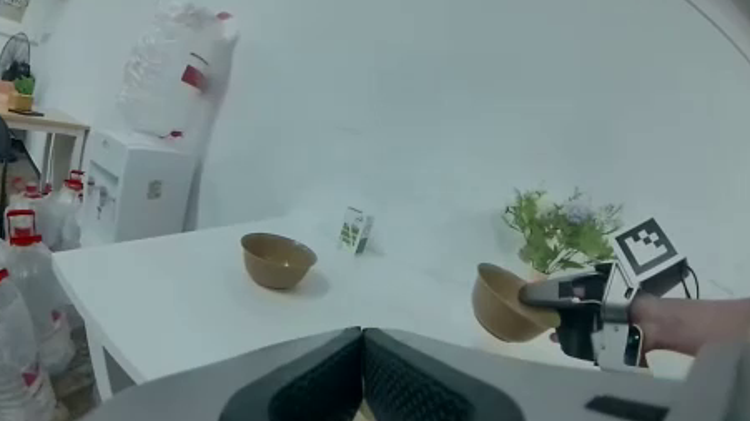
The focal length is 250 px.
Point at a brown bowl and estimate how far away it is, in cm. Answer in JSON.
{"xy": [266, 267], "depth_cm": 31.7}
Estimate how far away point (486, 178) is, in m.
0.629
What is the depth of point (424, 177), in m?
0.667
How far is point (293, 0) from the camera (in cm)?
75.0
